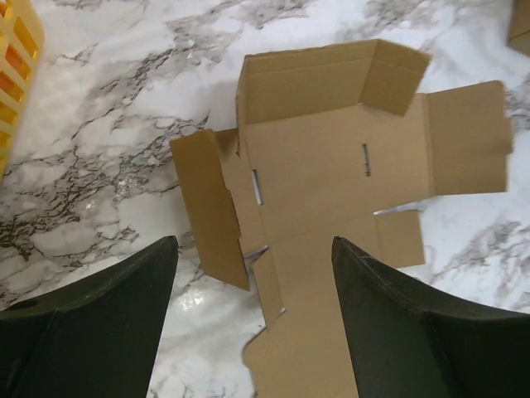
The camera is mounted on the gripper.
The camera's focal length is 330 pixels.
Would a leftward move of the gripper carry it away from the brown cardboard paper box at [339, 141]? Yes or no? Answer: Yes.
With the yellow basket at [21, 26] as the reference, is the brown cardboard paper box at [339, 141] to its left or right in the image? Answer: Right.
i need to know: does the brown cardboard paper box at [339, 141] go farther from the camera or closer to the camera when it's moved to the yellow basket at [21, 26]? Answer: Closer.
